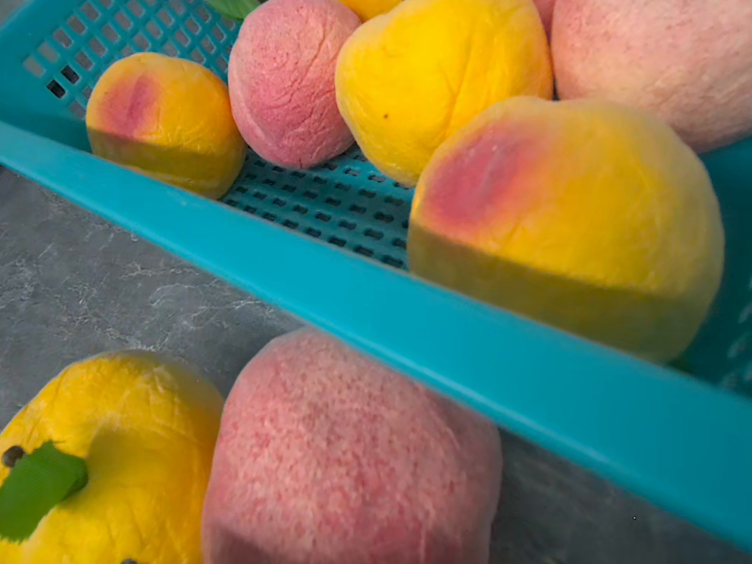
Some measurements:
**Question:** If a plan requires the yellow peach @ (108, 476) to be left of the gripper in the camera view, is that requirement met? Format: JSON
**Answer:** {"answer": "yes"}

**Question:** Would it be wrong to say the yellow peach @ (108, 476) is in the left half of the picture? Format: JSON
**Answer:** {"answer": "no"}

